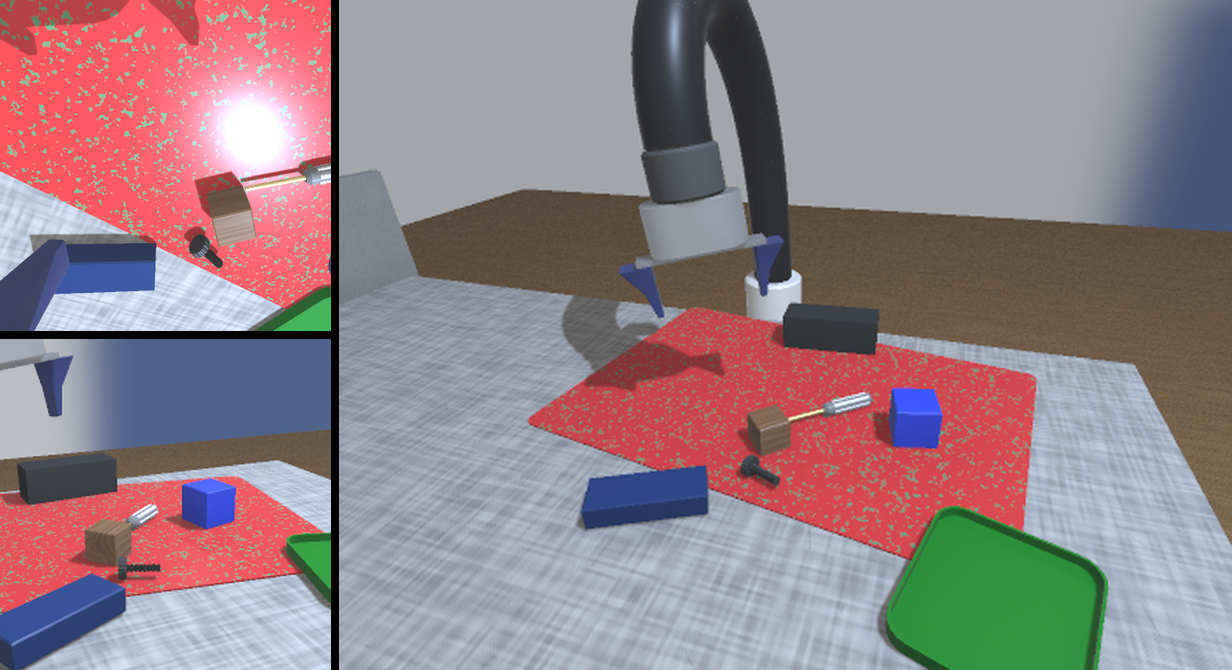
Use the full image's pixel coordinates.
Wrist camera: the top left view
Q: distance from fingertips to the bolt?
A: about 14.7 cm
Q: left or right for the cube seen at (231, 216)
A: right
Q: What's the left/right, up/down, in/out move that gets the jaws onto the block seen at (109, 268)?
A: left by 7.5 cm; down by 10.9 cm; forward by 9.8 cm
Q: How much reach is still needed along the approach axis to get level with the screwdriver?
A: about 11.9 cm
